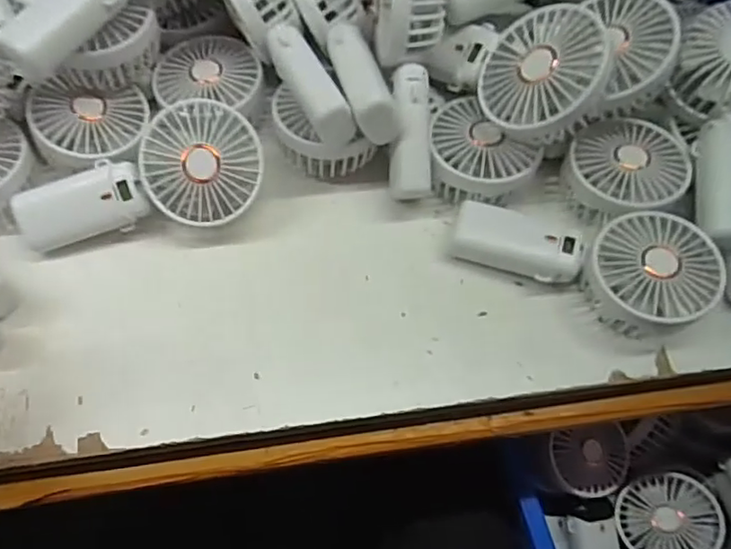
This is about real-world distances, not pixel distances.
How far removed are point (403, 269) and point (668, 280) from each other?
18.0cm

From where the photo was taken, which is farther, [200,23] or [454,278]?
[200,23]

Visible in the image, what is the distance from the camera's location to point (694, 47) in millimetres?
493

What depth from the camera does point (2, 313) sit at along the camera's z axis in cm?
40.9

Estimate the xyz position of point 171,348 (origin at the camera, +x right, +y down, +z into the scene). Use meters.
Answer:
(-0.139, 0.054, 0.415)

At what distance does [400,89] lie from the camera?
1.504ft

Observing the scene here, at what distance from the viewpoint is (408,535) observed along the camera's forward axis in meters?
0.550

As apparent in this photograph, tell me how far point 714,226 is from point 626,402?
14.2 cm

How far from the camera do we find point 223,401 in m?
0.400

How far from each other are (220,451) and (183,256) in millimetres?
150

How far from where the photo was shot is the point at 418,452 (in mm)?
575

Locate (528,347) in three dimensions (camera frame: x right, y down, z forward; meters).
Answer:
(0.117, 0.055, 0.447)

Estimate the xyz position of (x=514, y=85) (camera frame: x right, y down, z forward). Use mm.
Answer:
(101, -128, 449)

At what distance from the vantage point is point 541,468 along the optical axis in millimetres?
605

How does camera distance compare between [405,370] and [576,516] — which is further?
[576,516]

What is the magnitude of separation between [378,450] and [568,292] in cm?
18.5

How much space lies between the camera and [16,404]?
38.2 cm

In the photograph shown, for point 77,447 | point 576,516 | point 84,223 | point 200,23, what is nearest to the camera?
point 77,447

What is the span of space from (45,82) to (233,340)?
0.251m

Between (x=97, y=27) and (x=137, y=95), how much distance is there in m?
0.072

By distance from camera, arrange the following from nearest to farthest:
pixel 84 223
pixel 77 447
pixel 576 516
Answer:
pixel 77 447, pixel 84 223, pixel 576 516

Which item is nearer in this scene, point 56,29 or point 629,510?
point 56,29

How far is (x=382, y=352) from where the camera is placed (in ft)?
1.414
